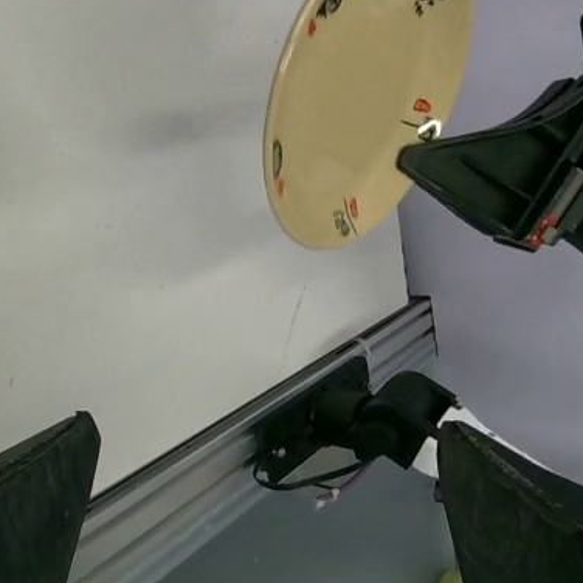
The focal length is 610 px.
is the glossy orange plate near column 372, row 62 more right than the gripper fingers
Yep.
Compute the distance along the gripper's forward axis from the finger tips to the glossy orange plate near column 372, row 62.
~224 millimetres.
